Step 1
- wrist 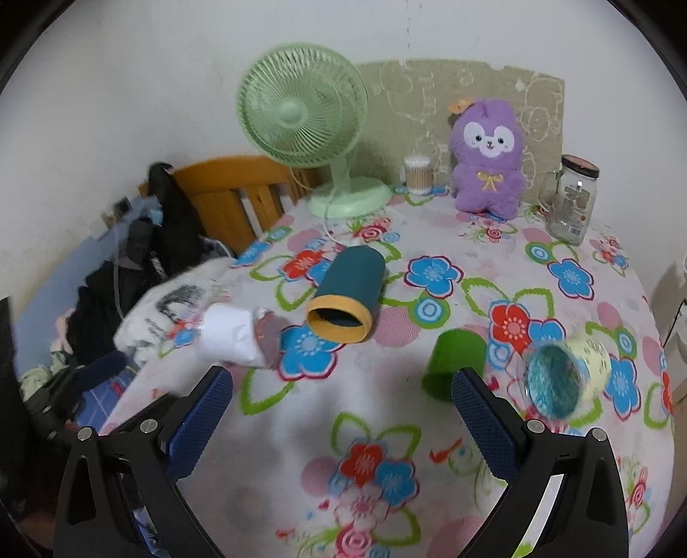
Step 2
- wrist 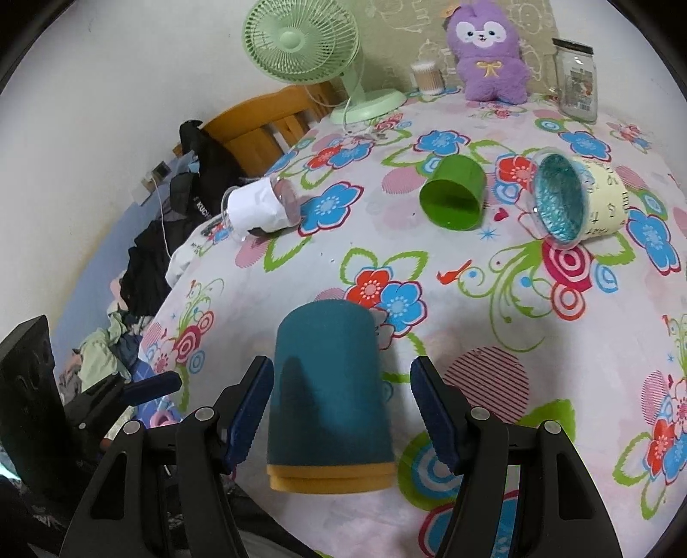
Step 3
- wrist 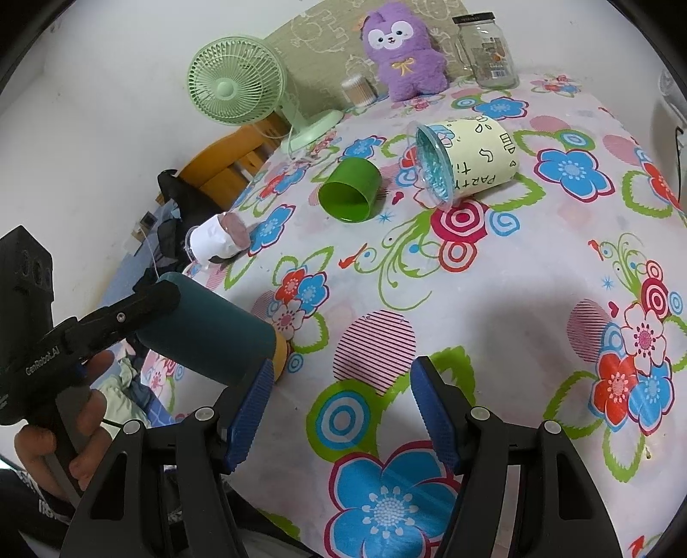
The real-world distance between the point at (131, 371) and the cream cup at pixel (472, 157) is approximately 147.5cm.
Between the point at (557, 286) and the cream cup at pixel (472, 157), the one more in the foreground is the point at (557, 286).
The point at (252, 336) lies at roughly 16.9cm from the camera.
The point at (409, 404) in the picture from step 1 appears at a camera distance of 21.5cm.
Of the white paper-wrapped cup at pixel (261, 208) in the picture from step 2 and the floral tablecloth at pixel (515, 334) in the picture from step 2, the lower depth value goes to the floral tablecloth.
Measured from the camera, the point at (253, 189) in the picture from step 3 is 51.0cm away.
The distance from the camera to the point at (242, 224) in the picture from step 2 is 27.7cm.
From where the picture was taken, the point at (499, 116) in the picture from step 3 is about 23.6cm away.
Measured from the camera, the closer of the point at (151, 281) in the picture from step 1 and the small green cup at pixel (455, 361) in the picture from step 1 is the small green cup at pixel (455, 361) in the picture from step 1.
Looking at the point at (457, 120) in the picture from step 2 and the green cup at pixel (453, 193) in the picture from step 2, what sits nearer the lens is the green cup at pixel (453, 193) in the picture from step 2.
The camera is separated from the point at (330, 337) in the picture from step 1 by 28.3cm.
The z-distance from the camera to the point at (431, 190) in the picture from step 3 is 22.4cm.
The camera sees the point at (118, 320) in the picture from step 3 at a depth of 9.7cm.
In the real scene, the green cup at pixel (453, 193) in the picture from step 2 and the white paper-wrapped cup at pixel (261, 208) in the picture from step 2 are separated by 19.4cm, point to point.
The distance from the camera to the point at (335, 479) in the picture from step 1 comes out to 17.7cm.
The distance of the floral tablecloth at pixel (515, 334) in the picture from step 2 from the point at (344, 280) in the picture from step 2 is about 14.4cm.
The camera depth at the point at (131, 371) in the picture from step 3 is 96.3cm.
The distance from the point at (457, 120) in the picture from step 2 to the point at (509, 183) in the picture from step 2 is 19.0cm.
